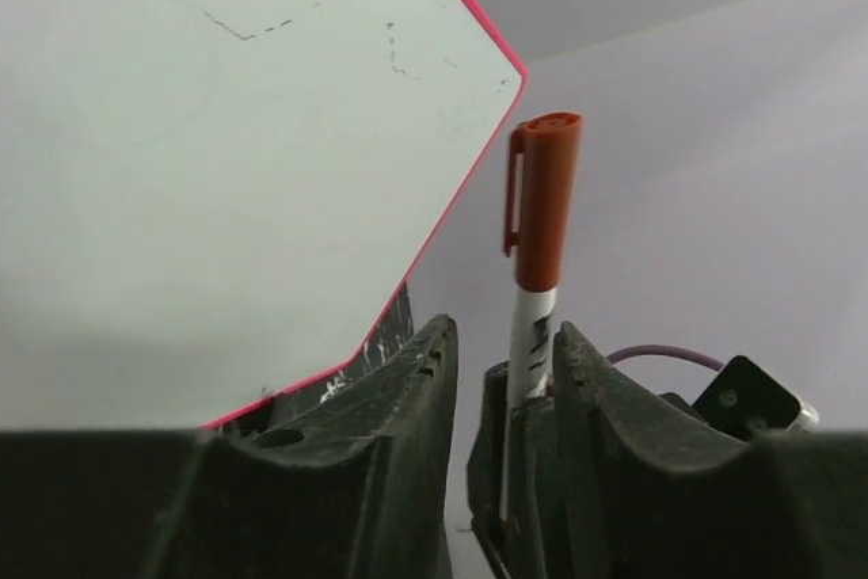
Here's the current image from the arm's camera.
| hand lateral shift for the brownish-red cap at pixel [544, 138] (m) | right 0.01 |
| the whiteboard at pixel [232, 94] offset from the fingertips along pointing direction (m) | 0.10 |
| the whiteboard at pixel [232, 94] lateral side vs the fingertips | left |
